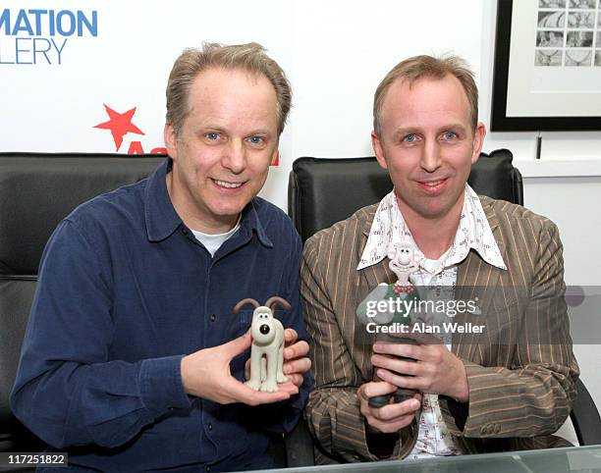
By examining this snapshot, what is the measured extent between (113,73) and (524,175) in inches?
49.4

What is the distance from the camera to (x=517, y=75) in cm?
214

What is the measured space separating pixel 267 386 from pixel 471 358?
0.47 m

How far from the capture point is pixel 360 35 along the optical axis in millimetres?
2080

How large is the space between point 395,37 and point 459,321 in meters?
1.11

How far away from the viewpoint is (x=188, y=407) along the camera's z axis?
4.29 ft

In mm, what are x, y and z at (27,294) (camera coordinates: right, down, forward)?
(-618, 132, 1617)

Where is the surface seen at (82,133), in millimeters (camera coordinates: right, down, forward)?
(-610, -288, 2008)

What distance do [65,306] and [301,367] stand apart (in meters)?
0.43

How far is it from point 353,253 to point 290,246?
0.44 ft

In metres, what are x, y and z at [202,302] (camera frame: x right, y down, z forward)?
(-0.19, 0.13, 1.39)

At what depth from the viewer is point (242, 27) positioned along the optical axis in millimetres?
2020

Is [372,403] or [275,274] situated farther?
[275,274]

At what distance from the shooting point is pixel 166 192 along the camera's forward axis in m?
1.42

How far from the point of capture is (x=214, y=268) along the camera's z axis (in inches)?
55.1

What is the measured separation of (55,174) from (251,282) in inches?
20.4

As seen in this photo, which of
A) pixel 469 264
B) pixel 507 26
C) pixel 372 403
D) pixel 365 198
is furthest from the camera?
pixel 507 26

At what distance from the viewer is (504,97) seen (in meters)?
2.15

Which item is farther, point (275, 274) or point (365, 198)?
point (365, 198)

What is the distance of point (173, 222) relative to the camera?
1372 millimetres

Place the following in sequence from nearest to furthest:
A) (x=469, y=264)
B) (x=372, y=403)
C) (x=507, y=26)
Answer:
(x=372, y=403) → (x=469, y=264) → (x=507, y=26)

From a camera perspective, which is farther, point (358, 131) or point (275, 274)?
point (358, 131)

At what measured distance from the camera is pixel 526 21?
2107mm
